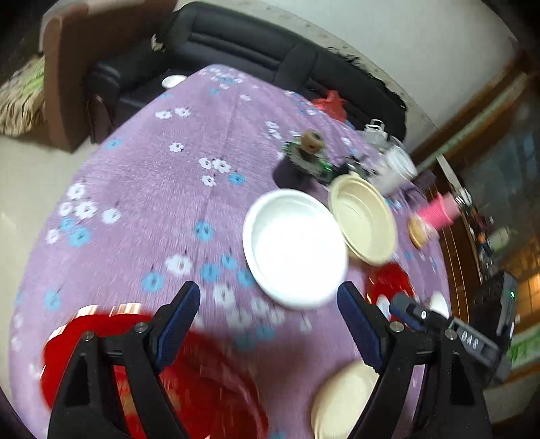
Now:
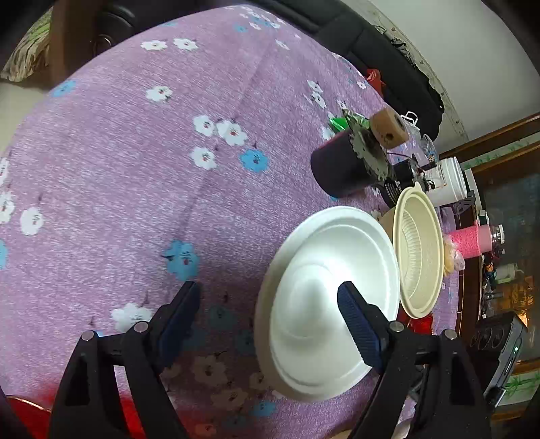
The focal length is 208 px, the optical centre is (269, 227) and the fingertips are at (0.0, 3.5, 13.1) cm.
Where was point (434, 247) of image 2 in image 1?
[383, 216]
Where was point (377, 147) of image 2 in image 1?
[311, 155]
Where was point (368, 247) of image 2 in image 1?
[309, 212]
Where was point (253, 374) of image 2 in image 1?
[253, 300]
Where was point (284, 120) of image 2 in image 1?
[251, 152]
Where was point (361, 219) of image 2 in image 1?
[298, 195]
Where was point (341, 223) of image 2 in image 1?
[285, 198]
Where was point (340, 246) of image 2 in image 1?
[289, 213]
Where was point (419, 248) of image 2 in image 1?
[371, 218]
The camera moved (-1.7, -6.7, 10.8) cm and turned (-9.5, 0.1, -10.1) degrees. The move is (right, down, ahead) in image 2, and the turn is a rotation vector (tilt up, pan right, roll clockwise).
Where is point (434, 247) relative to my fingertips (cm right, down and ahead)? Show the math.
Same point in image 1: (383, 216)
Lens distortion: too large to triangulate
Depth by eye ≈ 21.3 cm
Right of the camera ≈ 22.1 cm
Down from the camera ≈ 2.6 cm
Offset = (right, down, depth) − fingertips = (22.1, 2.6, 21.3) − (0.0, 3.5, 13.1) = (22.1, -0.9, 8.2) cm
If I closed now, would that point be between the fingertips? no
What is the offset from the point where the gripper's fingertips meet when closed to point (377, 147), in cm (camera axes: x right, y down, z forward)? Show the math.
Same point in image 1: (311, 155)
Lens distortion: too large to triangulate
Depth by eye ≈ 16.1 cm
Right of the camera ≈ 9.9 cm
Down from the camera ≈ -7.4 cm
Offset = (right, down, depth) − fingertips = (9.9, -7.4, 16.1) − (0.0, 3.5, 13.1) = (9.9, -10.9, 3.0) cm
If I closed now, would that point be between the fingertips? no
